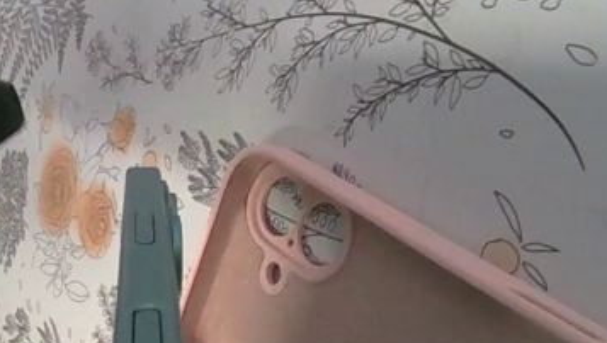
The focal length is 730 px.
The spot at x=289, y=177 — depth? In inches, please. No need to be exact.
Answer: It's 8 in away.
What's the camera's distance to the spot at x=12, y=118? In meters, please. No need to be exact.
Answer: Approximately 0.21 m.
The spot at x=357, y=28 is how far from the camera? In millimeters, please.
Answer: Looks like 197 mm.
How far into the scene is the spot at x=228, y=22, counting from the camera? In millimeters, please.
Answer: 236 mm from the camera.
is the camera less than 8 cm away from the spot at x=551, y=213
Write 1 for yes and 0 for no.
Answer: 0
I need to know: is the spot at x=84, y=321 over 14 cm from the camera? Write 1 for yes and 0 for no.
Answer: 1
